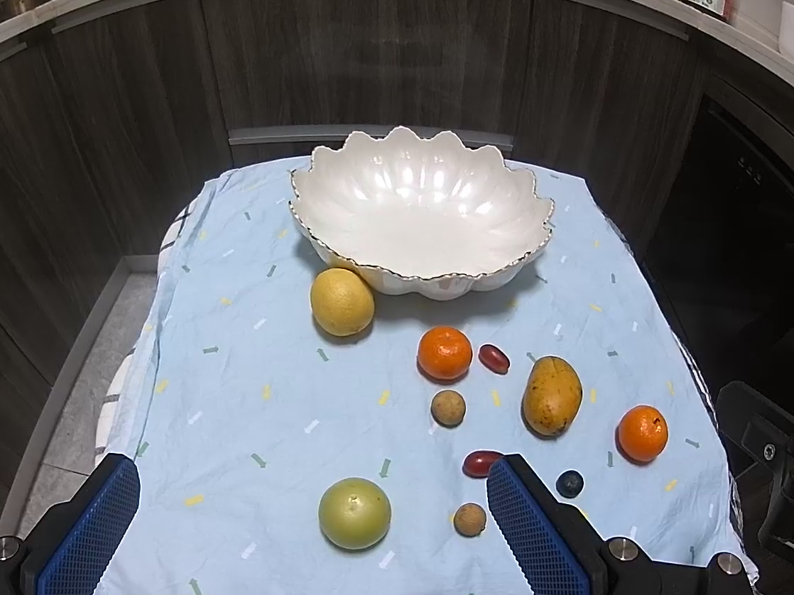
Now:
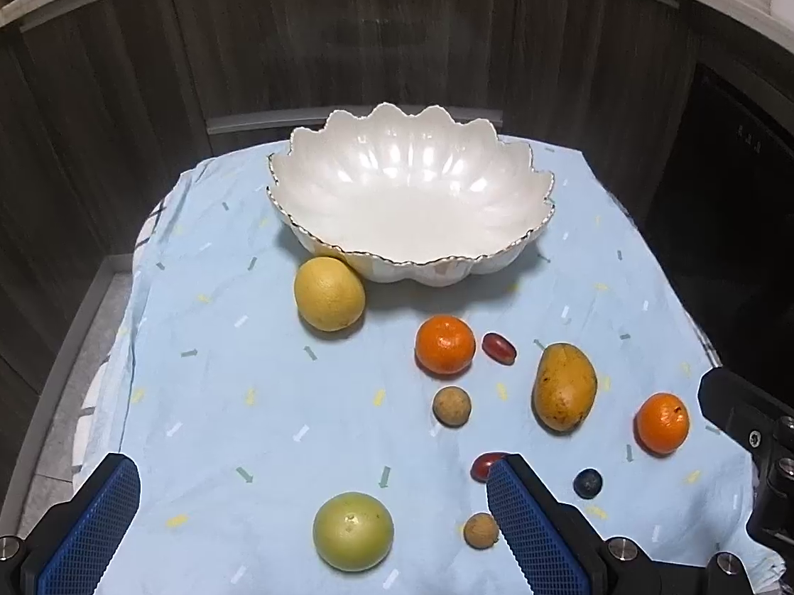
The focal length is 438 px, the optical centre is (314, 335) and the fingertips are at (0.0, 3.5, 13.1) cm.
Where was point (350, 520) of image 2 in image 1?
[353, 501]
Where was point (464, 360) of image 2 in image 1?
[461, 367]
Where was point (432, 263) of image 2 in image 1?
[437, 278]
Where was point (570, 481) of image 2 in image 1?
[554, 481]
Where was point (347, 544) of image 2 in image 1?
[350, 524]
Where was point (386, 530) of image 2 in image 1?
[385, 513]
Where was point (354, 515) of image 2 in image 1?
[356, 497]
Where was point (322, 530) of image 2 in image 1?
[328, 510]
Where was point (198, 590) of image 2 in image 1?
[210, 564]
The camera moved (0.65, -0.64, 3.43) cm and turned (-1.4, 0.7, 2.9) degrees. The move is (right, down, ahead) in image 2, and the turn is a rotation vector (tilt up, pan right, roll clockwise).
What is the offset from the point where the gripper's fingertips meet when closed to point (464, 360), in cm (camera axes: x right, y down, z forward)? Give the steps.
Match in image 1: (461, 367)
Lens distortion: small
Without the rotation = (461, 367) rotated by (1.4, -0.7, -2.9) degrees = (456, 349)
Shift in y = 349 - 360 = -11 px
Pixels from centre = 349 - 335 = 14 px
Depth = (focal length × move down - pixels from centre × move ahead) / shift = (438 × (-0.64) - 14 × 3.43) / (-11) = (-280.32 - 48.02) / (-11) = -328.34 / (-11) = 29.8 cm
Right of the camera ≈ 10.6 cm
Down from the camera ≈ 1.7 cm
Offset = (right, down, depth) - fingertips = (10.6, 1.7, 29.8) - (0.0, 3.5, 13.1) = (10.6, -1.8, 16.7) cm
Between the fingers? no
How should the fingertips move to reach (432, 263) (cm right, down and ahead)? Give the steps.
Match in image 1: (437, 278)
Lens distortion: small
Without the rotation = (437, 278) rotated by (1.4, -0.7, -2.9) degrees = (428, 261)
Shift in x = 428 - 432 = -4 px, too small to triangulate
Depth by eye ≈ 31.2 cm
Right of the camera ≈ 8.7 cm
Down from the camera ≈ -5.4 cm
Offset = (right, down, depth) - fingertips = (8.7, -5.4, 31.2) - (0.0, 3.5, 13.1) = (8.7, -8.9, 18.1) cm
Between the fingers? no
